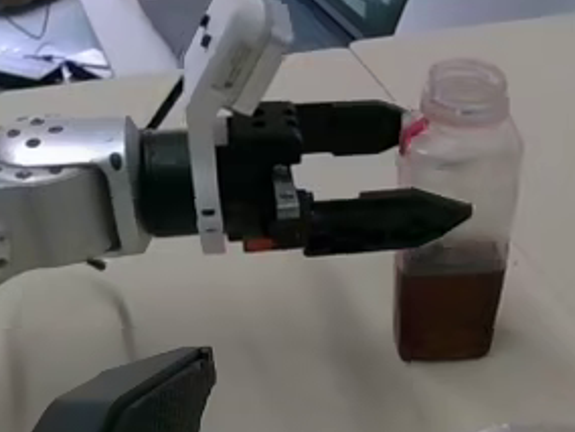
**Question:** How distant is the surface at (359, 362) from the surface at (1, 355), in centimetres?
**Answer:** roughly 18.7 centimetres

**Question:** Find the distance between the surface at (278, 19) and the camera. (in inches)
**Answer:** 12.8 inches, roughly.

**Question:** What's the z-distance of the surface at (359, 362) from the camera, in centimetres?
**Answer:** It's 42.5 centimetres away.

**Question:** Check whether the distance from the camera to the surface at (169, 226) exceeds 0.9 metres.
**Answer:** no

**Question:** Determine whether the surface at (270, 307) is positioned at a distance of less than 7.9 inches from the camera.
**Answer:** no

